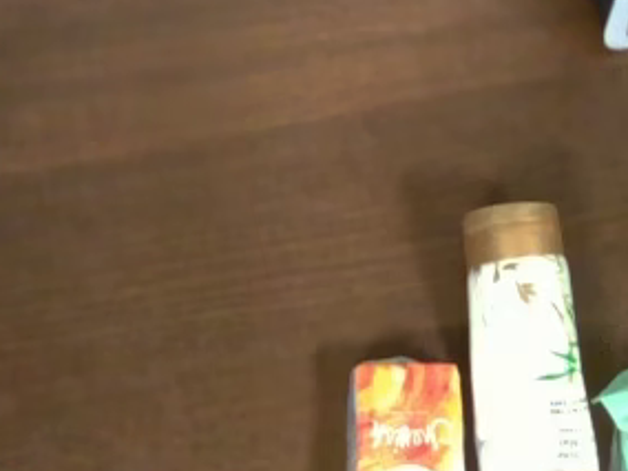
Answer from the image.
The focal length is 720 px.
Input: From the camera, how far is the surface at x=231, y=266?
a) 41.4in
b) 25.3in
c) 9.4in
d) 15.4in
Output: d
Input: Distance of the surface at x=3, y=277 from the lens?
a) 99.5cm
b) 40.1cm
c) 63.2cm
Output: b
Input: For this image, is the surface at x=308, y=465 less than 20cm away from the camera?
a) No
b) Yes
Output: a
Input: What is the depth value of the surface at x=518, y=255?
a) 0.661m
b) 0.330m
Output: b
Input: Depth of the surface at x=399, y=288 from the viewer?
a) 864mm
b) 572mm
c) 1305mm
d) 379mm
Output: d
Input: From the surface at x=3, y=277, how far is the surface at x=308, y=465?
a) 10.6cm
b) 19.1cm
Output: b
